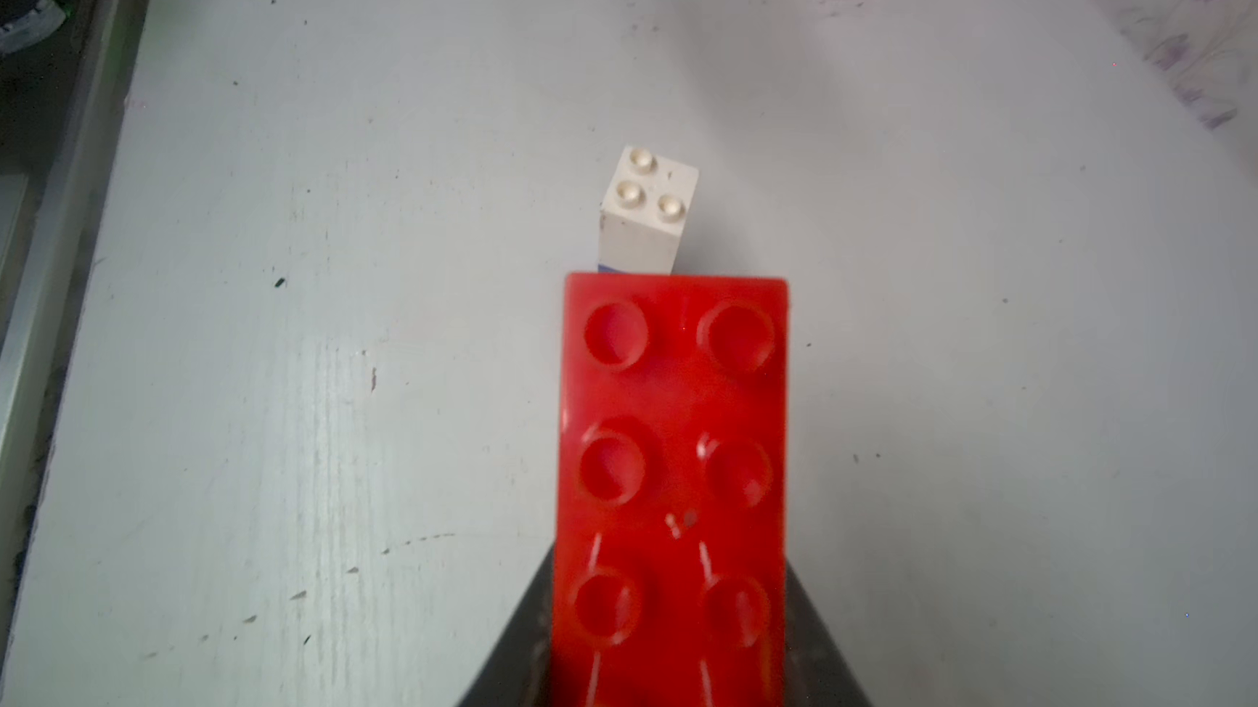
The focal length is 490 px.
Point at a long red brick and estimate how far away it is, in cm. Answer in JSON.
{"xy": [675, 447], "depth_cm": 6.6}
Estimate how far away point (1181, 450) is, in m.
0.254
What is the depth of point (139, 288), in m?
0.224
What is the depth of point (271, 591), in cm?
18.1
